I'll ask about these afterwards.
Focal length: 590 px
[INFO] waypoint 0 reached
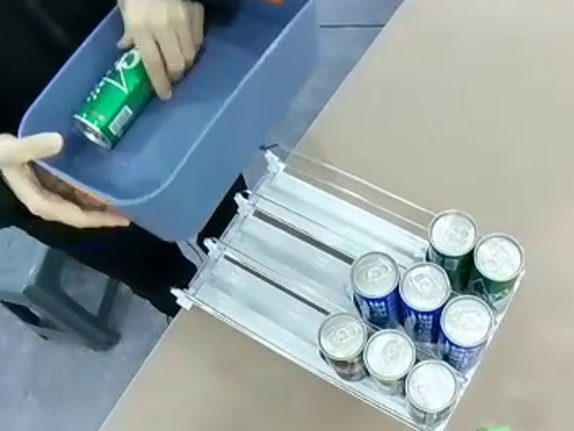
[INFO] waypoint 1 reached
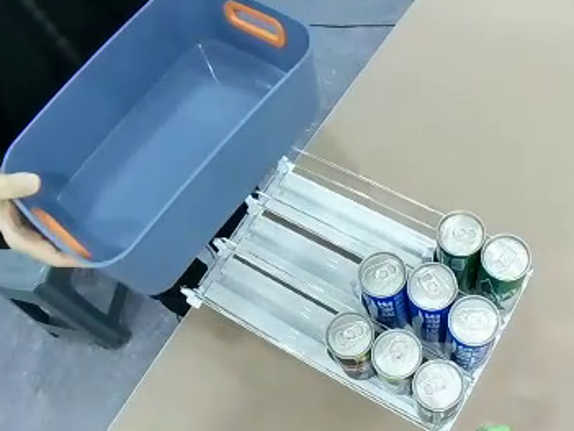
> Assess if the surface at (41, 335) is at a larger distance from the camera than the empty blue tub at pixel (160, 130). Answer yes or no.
Yes.
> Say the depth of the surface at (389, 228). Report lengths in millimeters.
761
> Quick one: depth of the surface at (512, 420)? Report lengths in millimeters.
625
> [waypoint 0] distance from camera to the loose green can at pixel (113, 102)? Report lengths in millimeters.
551
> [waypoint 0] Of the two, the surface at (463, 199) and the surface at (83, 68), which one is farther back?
surface at (463, 199)
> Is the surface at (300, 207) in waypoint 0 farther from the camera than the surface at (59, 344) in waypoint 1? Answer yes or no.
No.
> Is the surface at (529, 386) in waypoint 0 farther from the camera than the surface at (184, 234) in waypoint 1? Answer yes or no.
Yes.
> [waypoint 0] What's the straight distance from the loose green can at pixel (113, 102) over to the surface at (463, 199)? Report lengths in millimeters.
460
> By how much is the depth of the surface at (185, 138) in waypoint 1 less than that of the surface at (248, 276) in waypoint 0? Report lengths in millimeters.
144
